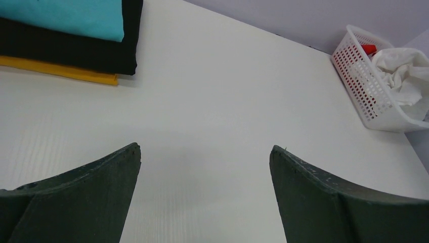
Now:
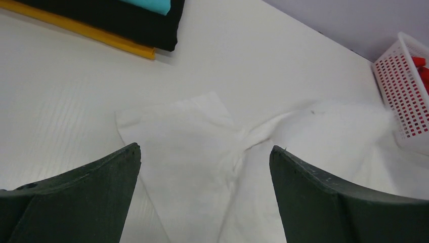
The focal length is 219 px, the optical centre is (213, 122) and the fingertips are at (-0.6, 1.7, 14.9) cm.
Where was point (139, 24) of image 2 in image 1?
[96, 54]
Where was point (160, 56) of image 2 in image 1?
[123, 81]
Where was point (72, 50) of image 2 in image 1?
[31, 88]
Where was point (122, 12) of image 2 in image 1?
[77, 46]
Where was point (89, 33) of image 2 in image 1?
[47, 70]
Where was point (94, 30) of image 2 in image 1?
[52, 66]
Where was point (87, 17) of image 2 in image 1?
[42, 55]
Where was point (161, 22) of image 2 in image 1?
[118, 48]
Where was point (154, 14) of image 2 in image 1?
[109, 42]
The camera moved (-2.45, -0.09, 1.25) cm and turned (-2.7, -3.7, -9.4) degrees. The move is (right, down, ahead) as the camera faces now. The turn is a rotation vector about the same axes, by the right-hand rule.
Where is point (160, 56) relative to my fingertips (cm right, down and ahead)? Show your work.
In image 1: (123, 81)
Lens distortion: small
Without the rotation = (123, 81) rotated by (2.7, 3.7, 9.4) degrees = (147, 58)
Shift in x = 147 − 160 = -13 px
Pixels from centre = 147 − 213 = -66 px
Depth = (focal length × move right − pixels from centre × move ahead) / shift = (219 × (-2.45) − (-66) × 1.25) / (-13) = (-536.55 − (-82.5)) / (-13) = -454.05 / (-13) = 34.9 cm
Right of the camera = (x − centre x) × depth / focal length = (160 − 213) × 34.9 / 219 = -8.4 cm
Down from the camera = (y − centre y) × depth / focal length = (56 − 122) × 34.9 / 219 = -10.5 cm
Offset = (right, down, depth) − fingertips = (-8.4, -10.5, 34.9) − (-0.6, 1.7, 14.9) = (-7.8, -12.2, 20.0) cm
Would the fingertips close on that exact spot? no
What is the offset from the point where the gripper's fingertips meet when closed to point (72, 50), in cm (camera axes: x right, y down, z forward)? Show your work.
In image 1: (31, 88)
Lens distortion: small
Without the rotation = (31, 88) rotated by (2.7, 3.7, 9.4) degrees = (60, 52)
Shift in x = 60 − 72 = -12 px
Pixels from centre = 60 − 213 = -153 px
Depth = (focal length × move right − pixels from centre × move ahead) / shift = (219 × (-2.45) − (-153) × 1.25) / (-12) = (-536.55 − (-191.25)) / (-12) = -345.3 / (-12) = 28.8 cm
Right of the camera ≈ -18.8 cm
Down from the camera ≈ -9.7 cm
Offset = (right, down, depth) − fingertips = (-18.8, -9.7, 28.8) − (-0.6, 1.7, 14.9) = (-18.2, -11.4, 13.9) cm
Would the fingertips close on that exact spot? no
